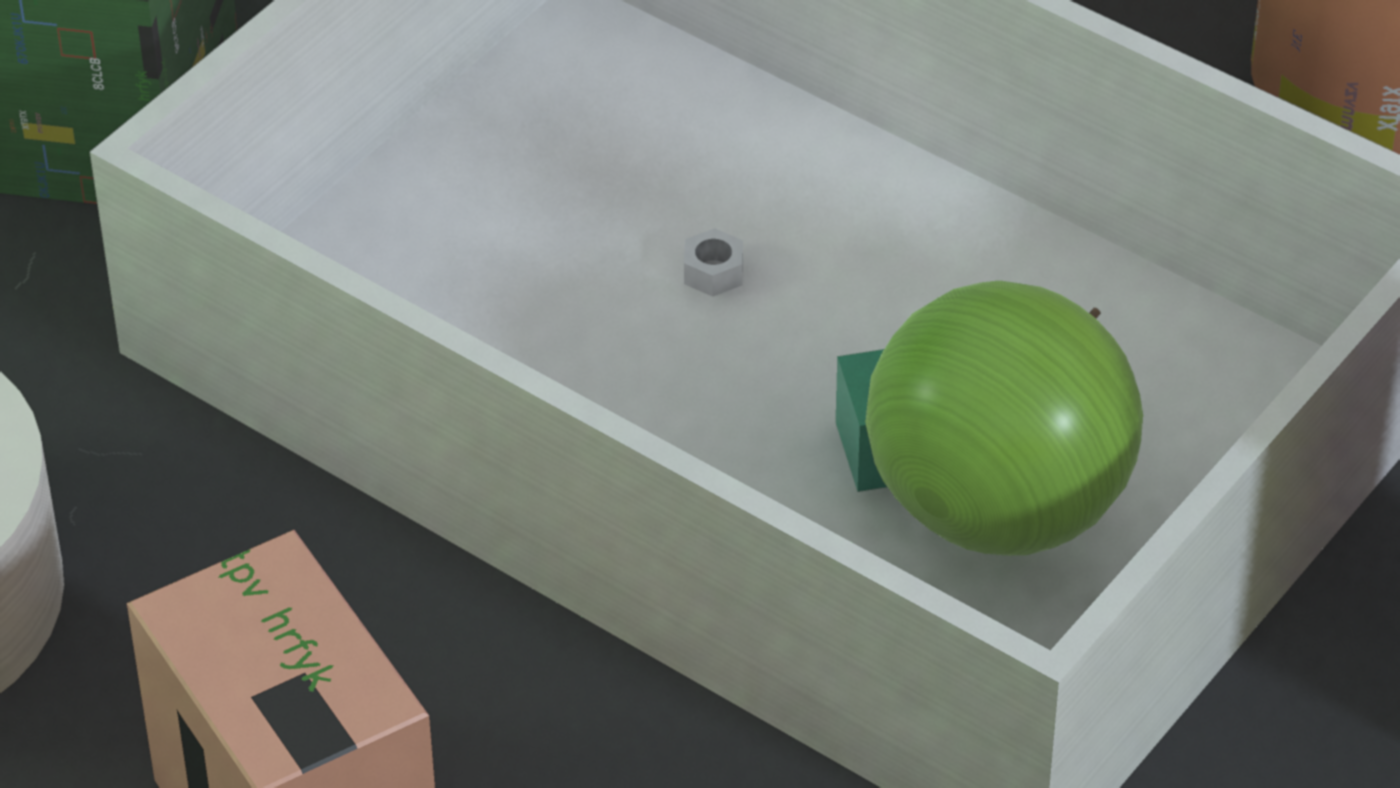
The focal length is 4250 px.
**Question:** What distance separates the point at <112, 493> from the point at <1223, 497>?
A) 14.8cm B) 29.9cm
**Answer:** B

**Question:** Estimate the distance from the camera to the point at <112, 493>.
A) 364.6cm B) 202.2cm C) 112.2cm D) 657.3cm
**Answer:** C

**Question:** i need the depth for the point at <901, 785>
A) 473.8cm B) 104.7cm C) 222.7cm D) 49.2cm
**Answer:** B

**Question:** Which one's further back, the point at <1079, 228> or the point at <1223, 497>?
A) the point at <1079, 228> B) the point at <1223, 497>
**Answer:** A

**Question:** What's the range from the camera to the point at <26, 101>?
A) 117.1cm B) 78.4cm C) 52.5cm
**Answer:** A

